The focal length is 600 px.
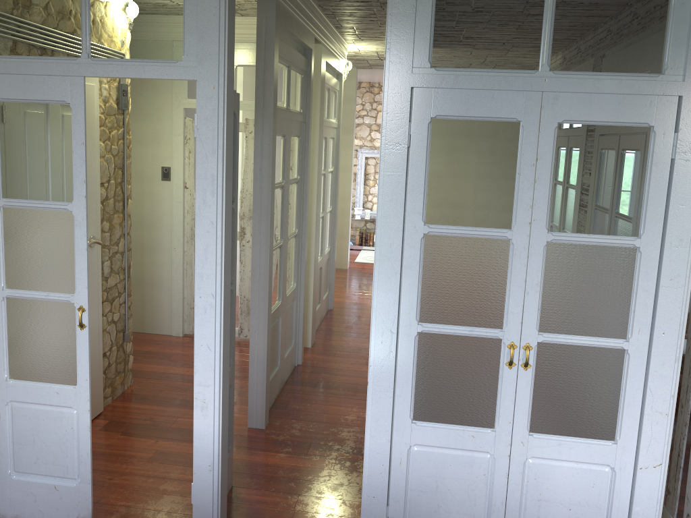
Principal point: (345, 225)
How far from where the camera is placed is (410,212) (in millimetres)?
2514

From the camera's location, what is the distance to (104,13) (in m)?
2.59

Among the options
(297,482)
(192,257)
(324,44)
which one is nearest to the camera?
(297,482)

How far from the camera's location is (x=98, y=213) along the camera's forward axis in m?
3.94

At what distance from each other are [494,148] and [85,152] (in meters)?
1.79

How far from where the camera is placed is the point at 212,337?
270 cm

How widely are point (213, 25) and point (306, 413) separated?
2831 millimetres

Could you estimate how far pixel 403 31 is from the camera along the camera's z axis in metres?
2.41

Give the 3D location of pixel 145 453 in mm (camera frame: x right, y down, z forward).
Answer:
(-1226, 1397, 3660)

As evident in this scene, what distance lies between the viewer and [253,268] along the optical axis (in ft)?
12.8

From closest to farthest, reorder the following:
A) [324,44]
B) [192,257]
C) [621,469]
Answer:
[621,469] < [324,44] < [192,257]

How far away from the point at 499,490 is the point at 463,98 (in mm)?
1703

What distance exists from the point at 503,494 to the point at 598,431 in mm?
496

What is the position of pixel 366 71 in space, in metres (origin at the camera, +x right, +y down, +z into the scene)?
(0.33, -2.36, 9.15)

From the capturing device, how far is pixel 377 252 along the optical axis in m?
2.56

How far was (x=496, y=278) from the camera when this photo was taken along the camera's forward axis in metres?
2.52

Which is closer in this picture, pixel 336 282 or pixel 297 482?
pixel 297 482

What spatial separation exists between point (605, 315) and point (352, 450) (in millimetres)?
1991

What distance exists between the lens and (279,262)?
443 centimetres

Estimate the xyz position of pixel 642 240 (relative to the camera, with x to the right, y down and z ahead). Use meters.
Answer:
(1.19, 0.06, 2.40)

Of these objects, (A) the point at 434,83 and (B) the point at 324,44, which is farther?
(B) the point at 324,44

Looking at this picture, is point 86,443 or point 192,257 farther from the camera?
point 192,257

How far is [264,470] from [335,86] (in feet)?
13.3
